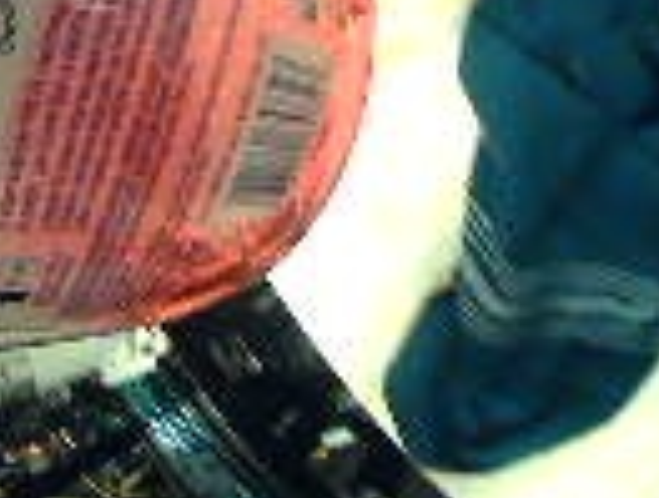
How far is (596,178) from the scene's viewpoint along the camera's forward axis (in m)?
0.236

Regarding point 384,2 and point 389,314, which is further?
point 389,314

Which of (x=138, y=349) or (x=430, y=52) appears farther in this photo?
(x=138, y=349)

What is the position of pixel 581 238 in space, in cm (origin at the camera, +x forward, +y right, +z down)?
(25.6, 17.1, 1.0)

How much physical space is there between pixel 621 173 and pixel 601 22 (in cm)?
11.7

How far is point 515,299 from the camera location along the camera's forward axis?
10.92 inches

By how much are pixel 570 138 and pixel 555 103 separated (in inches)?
1.01

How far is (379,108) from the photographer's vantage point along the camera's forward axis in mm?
332

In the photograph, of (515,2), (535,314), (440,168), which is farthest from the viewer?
(440,168)

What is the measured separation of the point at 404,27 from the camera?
0.300 metres

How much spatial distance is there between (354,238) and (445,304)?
9.9cm

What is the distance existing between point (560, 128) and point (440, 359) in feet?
0.668

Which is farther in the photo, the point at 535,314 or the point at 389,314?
the point at 389,314

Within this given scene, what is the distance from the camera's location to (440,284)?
0.358 m

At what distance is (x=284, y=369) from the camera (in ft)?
1.492

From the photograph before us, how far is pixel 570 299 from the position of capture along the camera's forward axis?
288 mm

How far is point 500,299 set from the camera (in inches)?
11.15

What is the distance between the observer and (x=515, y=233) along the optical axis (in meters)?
0.261

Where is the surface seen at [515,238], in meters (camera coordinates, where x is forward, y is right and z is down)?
(0.261, 0.124, 0.002)

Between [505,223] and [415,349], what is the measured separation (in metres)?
0.140

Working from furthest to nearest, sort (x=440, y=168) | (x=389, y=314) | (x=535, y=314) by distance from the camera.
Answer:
1. (x=389, y=314)
2. (x=440, y=168)
3. (x=535, y=314)

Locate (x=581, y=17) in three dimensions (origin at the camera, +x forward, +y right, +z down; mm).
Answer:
(232, 204, -150)

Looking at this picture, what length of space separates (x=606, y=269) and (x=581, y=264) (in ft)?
0.093
